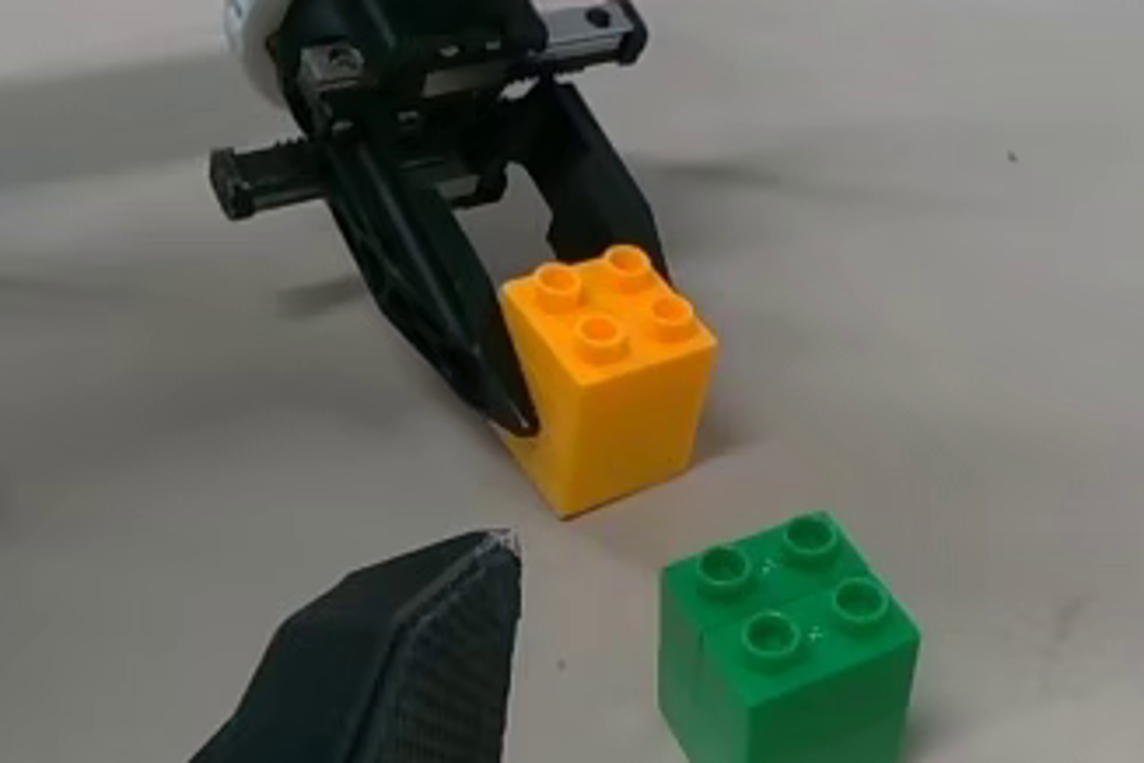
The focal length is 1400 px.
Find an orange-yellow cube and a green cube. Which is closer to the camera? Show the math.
Orange-yellow cube: pixel (613, 348), depth ≈ 25.4 cm
Green cube: pixel (792, 652), depth ≈ 20.4 cm
Depths: 20.4 < 25.4
Closer to the camera: green cube
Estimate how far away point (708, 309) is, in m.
0.330
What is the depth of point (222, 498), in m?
0.273
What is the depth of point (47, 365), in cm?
30.0
